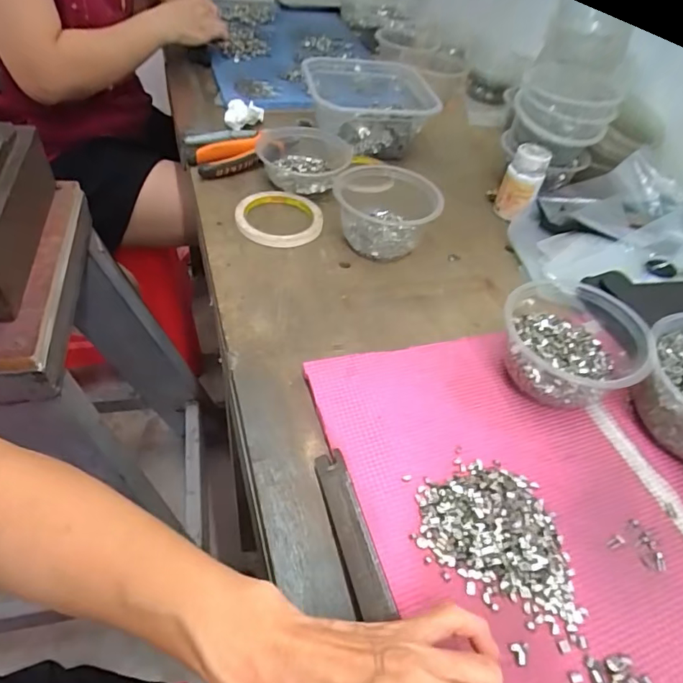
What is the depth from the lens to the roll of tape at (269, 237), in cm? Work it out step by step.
Opposite edges: (234, 213), (322, 226)
Actual size parallel to the image plane ≈ 10.2 cm
Apparent size = √((322 - 234)² + (226 - 213)²) = 89 px
Focal length ≈ 490 px
Distance = focal length · actual size / apparent size = 490 · 10.2 / 89 = 56.2 cm
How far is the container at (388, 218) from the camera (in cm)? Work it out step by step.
Opposite edges: (333, 195), (443, 195)
Actual size parallel to the image plane ≈ 12.5 cm
Apparent size = 443 - 333 = 110 px
Distance = focal length · actual size / apparent size = 490 · 12.5 / 110 = 55.7 cm
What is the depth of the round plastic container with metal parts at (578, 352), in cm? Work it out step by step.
Opposite edges: (505, 343), (651, 343)
Actual size parallel to the image plane ≈ 12.3 cm
Apparent size = 651 - 505 = 146 px
Distance = focal length · actual size / apparent size = 490 · 12.3 / 146 = 41.3 cm
